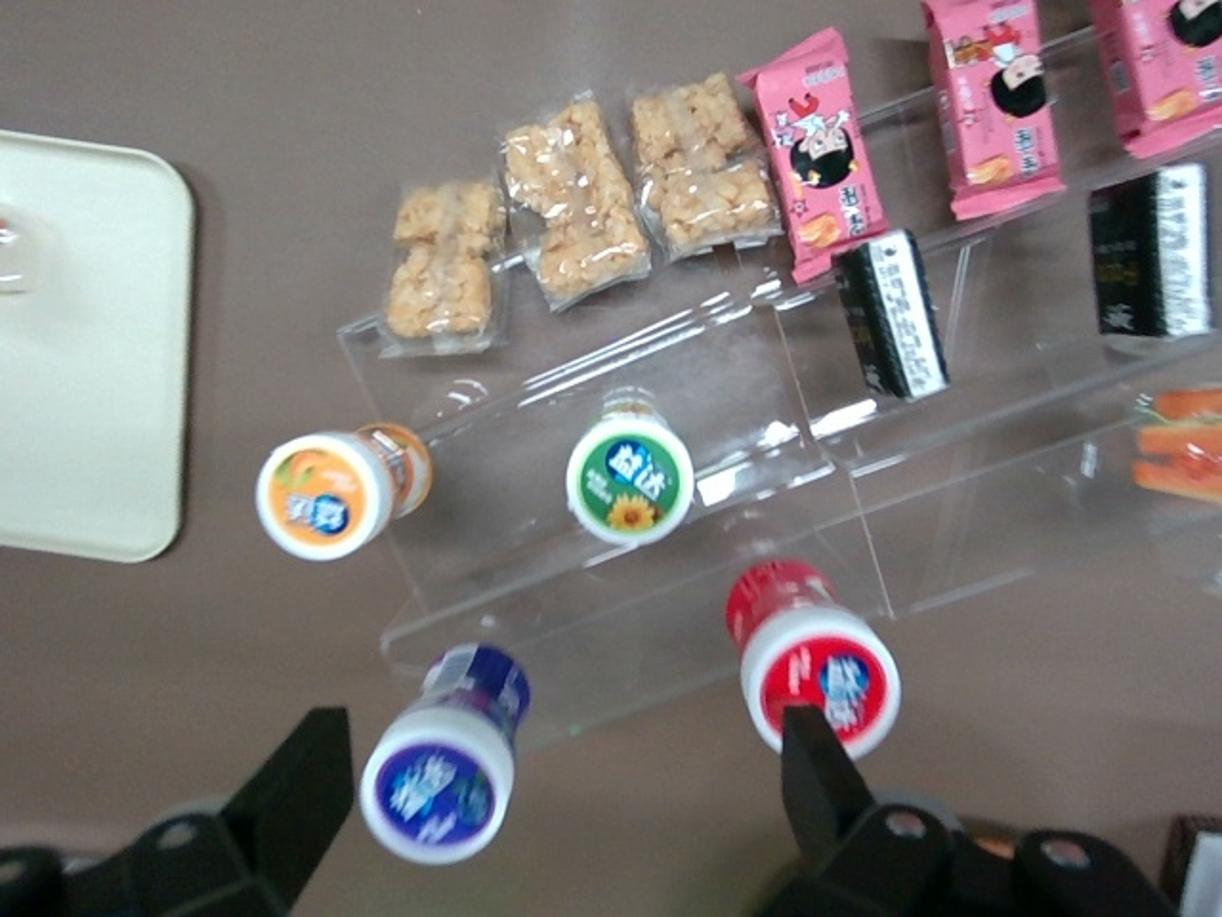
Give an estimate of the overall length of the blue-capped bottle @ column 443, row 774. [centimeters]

9.5 cm or so.

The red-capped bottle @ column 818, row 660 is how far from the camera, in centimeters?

I'd estimate 26.1 cm.

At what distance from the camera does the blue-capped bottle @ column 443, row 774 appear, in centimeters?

The blue-capped bottle @ column 443, row 774 sits about 26.7 cm away.

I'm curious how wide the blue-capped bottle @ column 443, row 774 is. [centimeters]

Probably around 5.3 cm.

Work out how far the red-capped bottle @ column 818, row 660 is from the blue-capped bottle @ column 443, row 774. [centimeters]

14.2 cm or so.

